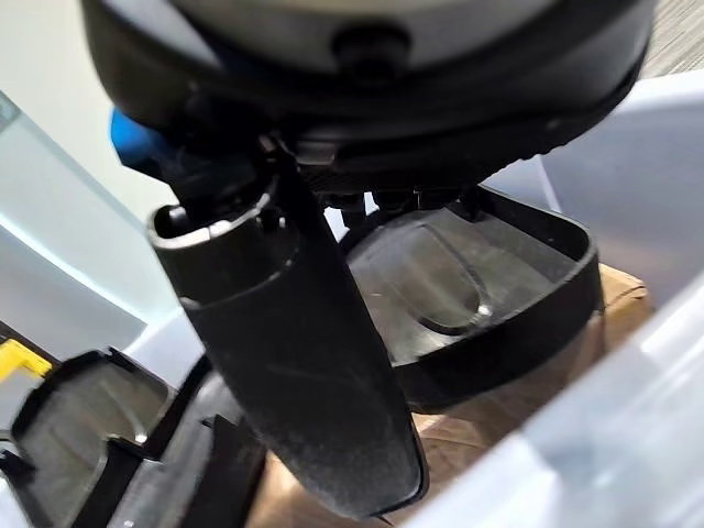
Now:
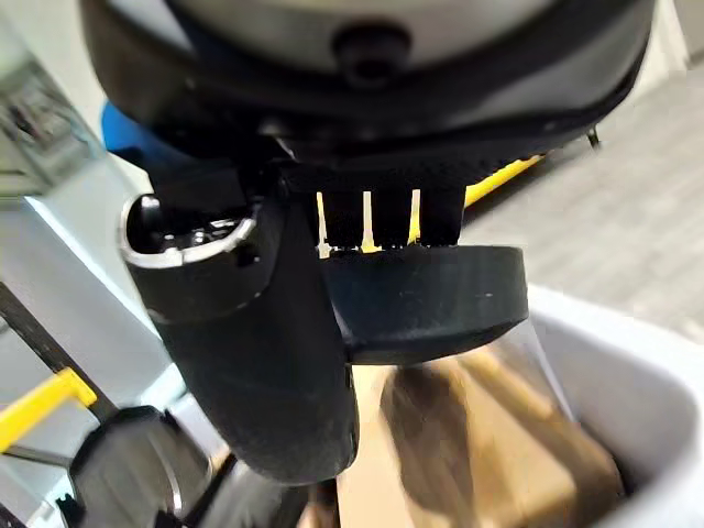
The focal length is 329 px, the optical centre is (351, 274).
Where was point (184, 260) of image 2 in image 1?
moved
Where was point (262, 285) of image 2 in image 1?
on the gripper
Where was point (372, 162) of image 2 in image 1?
on the gripper
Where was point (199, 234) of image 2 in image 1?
moved
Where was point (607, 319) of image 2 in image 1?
[664, 89]
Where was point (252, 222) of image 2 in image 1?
moved
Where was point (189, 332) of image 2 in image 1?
on the gripper
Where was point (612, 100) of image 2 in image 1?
on the gripper
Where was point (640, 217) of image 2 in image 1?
hidden
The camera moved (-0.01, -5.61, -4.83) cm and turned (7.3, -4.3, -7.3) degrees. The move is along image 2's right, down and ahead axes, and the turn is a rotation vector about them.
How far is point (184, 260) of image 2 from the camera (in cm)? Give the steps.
In image 1: it moved, so can't triangulate
Estimated depth ≈ 5.6 cm
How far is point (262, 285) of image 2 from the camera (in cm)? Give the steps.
In image 1: it moves with the camera, so can't triangulate
Estimated depth ≈ 6.2 cm
